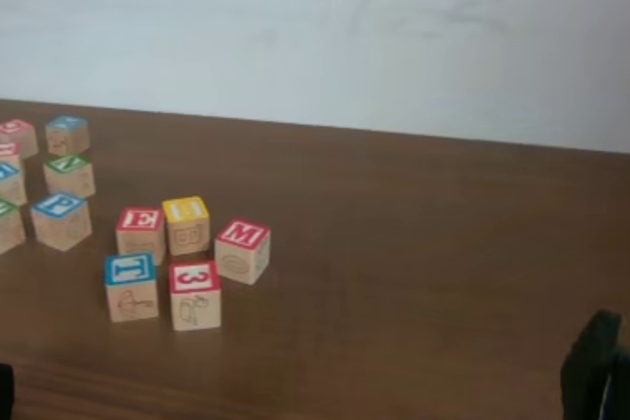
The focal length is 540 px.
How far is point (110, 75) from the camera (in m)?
0.64
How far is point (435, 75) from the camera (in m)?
0.59
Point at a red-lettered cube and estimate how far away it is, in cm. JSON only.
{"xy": [242, 239], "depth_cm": 37.8}
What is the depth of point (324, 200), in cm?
48.9
